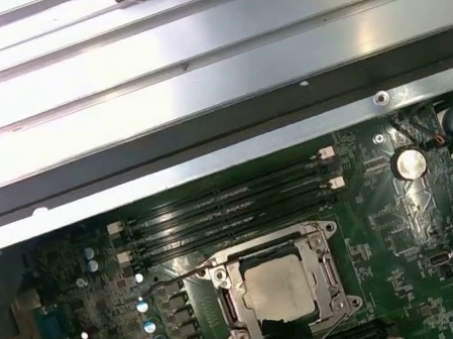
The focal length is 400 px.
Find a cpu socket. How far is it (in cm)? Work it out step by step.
Position in the image: (278, 275)
Edges: (221, 307), (335, 269)
Size in the image = sqrt((335 - 221)^2 + (307 - 269)^2) = 120 px
Real size: about 8.4 cm
Depth = focal length * real size / size in the image = 400 * 8.4 / 120 = 28.0 cm
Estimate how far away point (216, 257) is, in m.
0.281
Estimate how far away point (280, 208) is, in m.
0.279
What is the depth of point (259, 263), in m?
0.274
